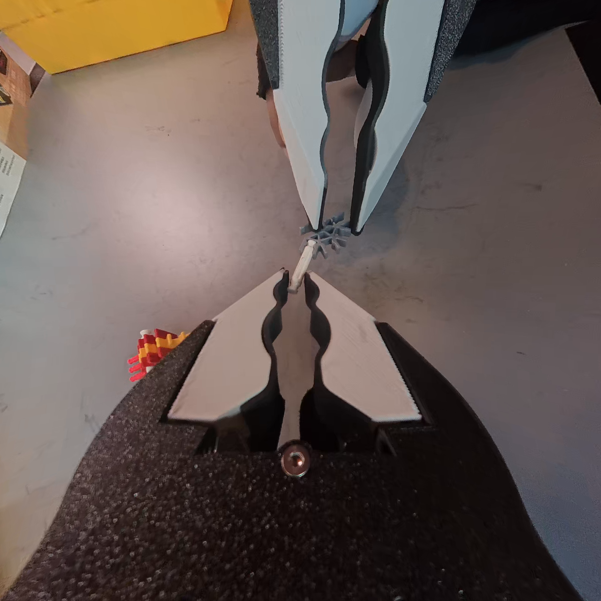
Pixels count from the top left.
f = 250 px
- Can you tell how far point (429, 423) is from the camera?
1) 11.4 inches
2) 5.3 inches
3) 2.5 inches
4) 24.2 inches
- 3
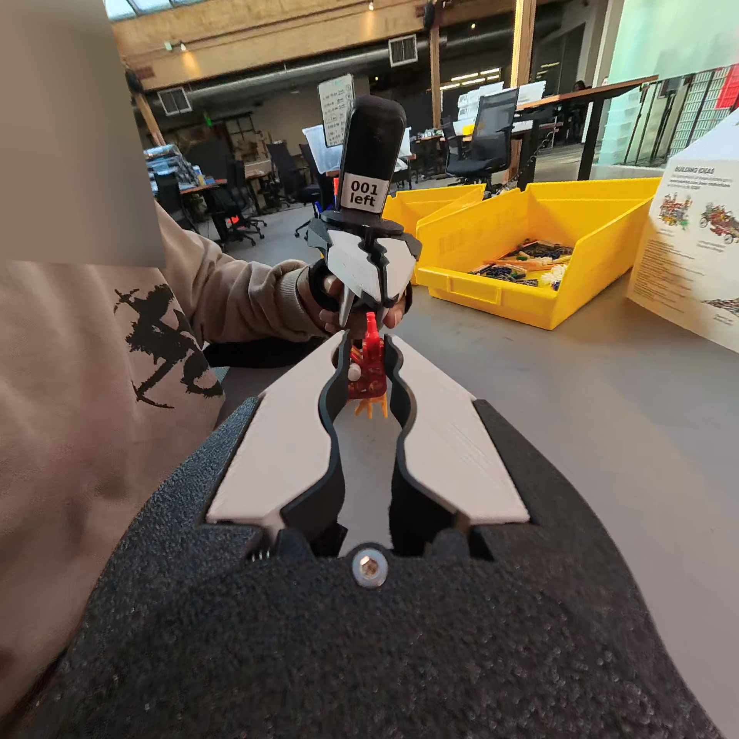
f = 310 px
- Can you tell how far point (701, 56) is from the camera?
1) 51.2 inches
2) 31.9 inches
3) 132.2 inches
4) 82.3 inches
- 3
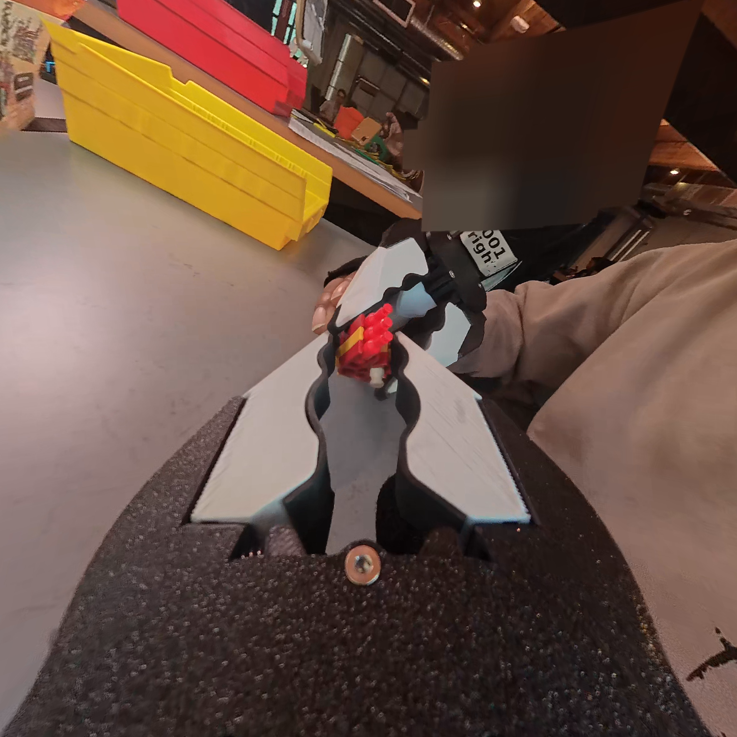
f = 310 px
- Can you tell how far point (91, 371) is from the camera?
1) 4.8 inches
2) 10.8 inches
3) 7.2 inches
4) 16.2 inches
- 3
